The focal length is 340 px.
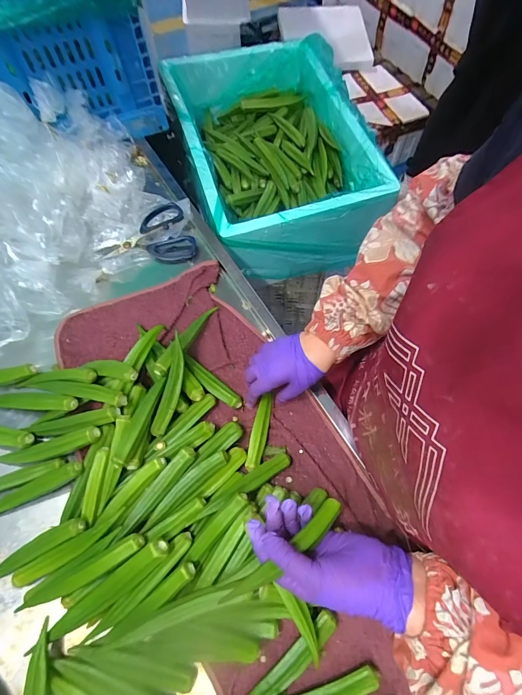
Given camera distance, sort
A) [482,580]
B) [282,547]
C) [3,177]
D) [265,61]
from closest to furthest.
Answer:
[482,580] < [282,547] < [3,177] < [265,61]

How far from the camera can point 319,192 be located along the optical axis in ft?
2.610

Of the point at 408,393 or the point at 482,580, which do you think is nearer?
the point at 482,580

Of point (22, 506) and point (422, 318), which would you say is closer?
point (422, 318)

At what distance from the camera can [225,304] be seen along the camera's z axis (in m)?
0.557

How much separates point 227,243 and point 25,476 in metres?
0.468

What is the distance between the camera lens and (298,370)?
1.374ft

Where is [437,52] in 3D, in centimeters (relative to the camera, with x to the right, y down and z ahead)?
(86.1, -139.1, 170.6)

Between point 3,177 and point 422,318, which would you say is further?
point 3,177

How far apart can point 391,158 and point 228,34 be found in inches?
48.39

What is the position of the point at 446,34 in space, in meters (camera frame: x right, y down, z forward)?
(0.845, -1.381, 1.601)

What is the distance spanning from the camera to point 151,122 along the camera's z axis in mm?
701

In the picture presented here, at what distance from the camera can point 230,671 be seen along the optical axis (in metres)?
0.336

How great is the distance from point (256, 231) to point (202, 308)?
0.197 m

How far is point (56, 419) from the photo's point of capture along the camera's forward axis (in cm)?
46.2

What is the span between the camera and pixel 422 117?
1.647m

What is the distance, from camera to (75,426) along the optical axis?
1.477 feet

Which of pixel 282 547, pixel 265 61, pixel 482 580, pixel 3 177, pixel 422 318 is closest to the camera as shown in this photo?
pixel 482 580

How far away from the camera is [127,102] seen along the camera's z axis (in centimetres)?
66.6

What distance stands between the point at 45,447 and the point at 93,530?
0.431 ft

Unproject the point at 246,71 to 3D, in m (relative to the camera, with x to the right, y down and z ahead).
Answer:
(-0.024, -0.642, 0.882)

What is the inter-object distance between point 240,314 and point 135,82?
448 millimetres

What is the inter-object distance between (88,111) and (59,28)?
0.095m
